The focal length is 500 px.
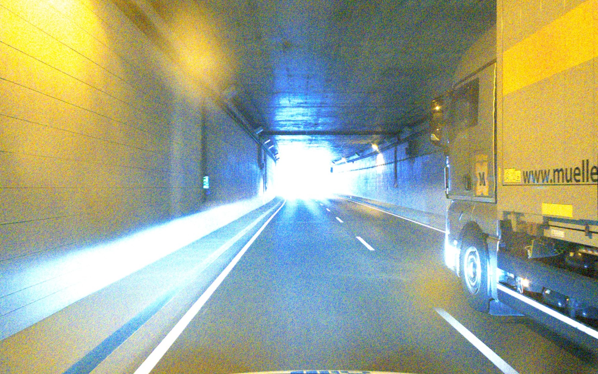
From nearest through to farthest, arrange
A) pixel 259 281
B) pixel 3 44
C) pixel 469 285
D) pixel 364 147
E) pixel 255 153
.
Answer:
1. pixel 3 44
2. pixel 469 285
3. pixel 259 281
4. pixel 255 153
5. pixel 364 147

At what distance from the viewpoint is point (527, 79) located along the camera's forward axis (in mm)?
4921

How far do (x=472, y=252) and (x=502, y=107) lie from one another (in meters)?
2.05

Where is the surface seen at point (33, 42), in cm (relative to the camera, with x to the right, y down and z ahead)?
(-258, -128, 480)

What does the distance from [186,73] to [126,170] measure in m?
4.37

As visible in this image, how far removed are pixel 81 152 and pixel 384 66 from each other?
993 centimetres

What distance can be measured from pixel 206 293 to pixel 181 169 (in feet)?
14.4

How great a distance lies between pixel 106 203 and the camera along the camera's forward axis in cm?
663

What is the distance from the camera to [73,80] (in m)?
5.65

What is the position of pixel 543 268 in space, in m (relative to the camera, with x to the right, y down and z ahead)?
(2.23, 0.75, 4.68)

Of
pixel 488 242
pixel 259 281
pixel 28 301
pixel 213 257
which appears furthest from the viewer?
pixel 213 257

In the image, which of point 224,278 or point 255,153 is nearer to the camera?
point 224,278

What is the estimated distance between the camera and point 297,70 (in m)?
14.4

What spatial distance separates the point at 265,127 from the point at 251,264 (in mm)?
19235

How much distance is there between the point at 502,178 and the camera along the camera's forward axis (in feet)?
18.0

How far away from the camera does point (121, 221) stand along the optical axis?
7186 millimetres

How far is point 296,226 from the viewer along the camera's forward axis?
62.5 feet

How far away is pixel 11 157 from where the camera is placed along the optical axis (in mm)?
4402

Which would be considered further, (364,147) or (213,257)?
(364,147)

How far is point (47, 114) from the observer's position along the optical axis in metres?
5.11

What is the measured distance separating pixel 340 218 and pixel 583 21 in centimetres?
1965

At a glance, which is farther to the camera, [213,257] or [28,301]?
[213,257]

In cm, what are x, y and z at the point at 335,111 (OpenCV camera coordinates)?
(142, -312, 2278)
